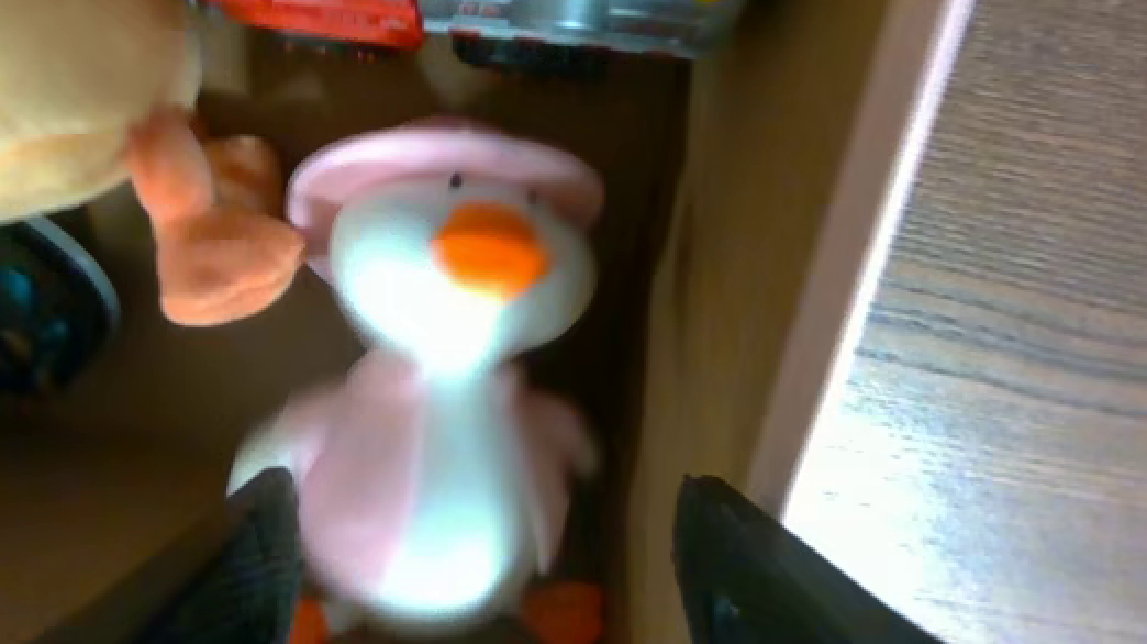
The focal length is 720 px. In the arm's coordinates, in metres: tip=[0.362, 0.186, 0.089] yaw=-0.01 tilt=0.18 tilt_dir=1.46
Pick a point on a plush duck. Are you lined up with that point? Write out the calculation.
Plush duck: at (440, 207)
Where the gripper would land: (491, 372)
Offset right in the image ≈ -0.009 m
Offset up in the image ≈ 0.032 m
Image right, in the arm's axes = (cos(yaw), sin(yaw)) = (cos(-0.01), sin(-0.01)) = (1.000, -0.010)
Image up, in the arm's axes = (-sin(yaw), cos(yaw)) = (0.010, 1.000)
Move = offset right * image right + offset up * image up = -0.009 * (1.000, -0.010) + 0.032 * (0.010, 1.000) = (-0.009, 0.032) m
Target = tip + move = (0.362, 0.186) + (-0.009, 0.032) = (0.353, 0.218) m
Length of the move = sqrt((-0.009)^2 + 0.032^2) = 0.033 m
Lined up (within 0.02 m)? 0.033 >= 0.02, so no
